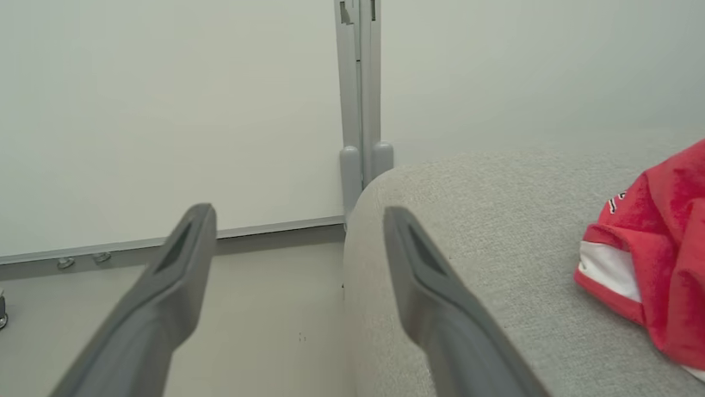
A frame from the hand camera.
What's the z-distance of the spot at x=30, y=62 from the camera?
Approx. 0.644 meters

Report the depth value at the spot at x=373, y=203.
Approx. 0.487 meters

What's the camera's distance to the spot at x=118, y=4?
Approx. 0.634 meters

